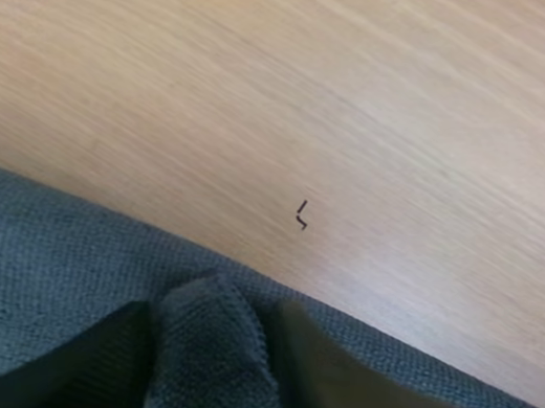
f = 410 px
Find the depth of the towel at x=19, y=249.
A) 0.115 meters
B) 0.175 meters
A
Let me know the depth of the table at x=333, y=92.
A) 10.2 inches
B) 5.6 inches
B
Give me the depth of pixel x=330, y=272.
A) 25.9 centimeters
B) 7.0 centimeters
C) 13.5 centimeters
C
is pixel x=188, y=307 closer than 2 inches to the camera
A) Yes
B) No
B
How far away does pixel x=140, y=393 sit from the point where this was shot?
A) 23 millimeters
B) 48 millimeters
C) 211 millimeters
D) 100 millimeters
D
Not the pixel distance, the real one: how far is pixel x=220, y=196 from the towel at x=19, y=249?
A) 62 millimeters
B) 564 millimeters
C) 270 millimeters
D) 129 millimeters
A
